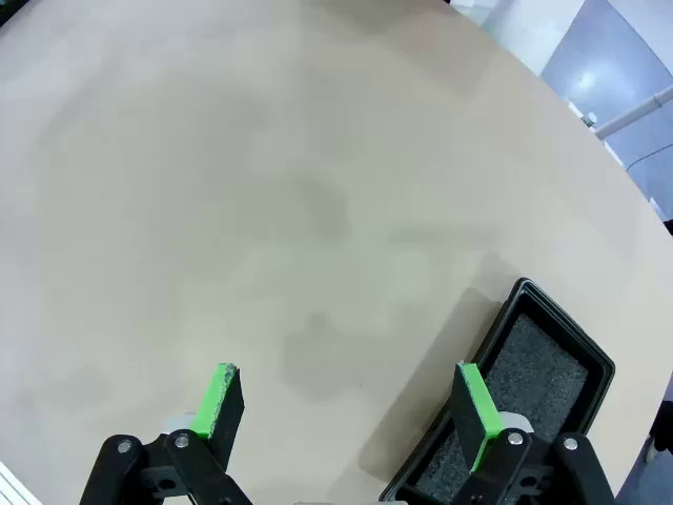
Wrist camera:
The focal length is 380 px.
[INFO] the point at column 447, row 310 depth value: 267mm
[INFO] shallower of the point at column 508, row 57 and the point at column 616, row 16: the point at column 508, row 57
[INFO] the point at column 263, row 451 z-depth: 231mm
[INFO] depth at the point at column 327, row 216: 263mm
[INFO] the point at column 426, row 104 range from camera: 291mm
